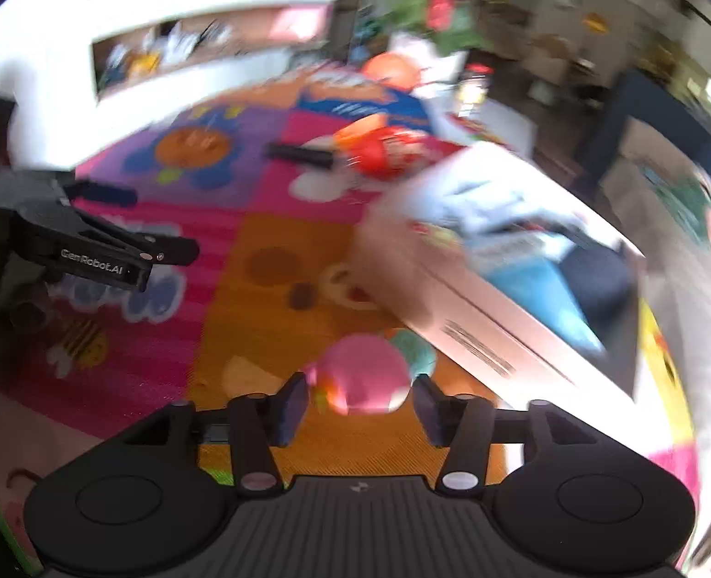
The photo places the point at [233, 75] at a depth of 160.3 centimetres.
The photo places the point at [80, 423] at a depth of 14.2 centimetres.
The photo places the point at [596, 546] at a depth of 3.1 centimetres.
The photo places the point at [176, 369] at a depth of 18.1 centimetres.
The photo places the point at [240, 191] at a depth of 29.3 centimetres.
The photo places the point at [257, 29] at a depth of 176.3 centimetres.
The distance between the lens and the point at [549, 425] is 7.3 centimetres.
